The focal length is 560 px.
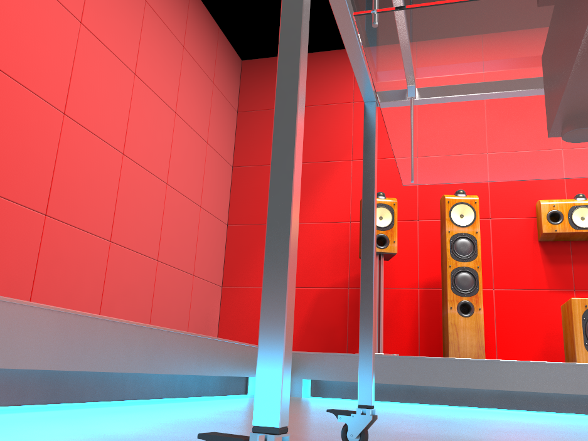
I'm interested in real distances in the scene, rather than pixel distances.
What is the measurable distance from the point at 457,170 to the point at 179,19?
3266 mm

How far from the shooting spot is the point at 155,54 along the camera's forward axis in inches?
136

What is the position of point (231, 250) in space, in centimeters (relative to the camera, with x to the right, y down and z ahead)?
(-50, 24, 440)

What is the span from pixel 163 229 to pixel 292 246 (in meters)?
3.09

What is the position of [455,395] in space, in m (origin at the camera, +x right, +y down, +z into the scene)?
(0.90, 0.98, 3.12)

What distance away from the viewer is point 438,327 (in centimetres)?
381

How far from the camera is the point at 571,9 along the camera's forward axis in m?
0.54

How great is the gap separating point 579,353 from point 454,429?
1.85 m

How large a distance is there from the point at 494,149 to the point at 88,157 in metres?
2.36

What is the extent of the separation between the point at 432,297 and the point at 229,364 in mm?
1910

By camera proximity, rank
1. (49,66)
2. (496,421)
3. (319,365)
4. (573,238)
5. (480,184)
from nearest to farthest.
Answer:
(496,421)
(49,66)
(319,365)
(573,238)
(480,184)

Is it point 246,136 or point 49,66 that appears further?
point 246,136

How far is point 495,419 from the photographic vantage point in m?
2.08

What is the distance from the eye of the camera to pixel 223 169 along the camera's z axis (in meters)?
4.42

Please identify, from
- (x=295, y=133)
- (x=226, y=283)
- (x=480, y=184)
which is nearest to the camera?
(x=295, y=133)

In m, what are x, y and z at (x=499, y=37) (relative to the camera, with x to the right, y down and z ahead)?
(0.22, -0.19, 0.59)

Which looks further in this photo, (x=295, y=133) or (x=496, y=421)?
(x=496, y=421)

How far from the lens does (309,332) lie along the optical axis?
4.05m

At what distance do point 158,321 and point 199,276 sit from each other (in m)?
0.61

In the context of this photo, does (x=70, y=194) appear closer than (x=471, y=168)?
No

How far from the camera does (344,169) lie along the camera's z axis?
4.32m

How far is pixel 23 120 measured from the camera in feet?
7.81

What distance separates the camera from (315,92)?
458cm
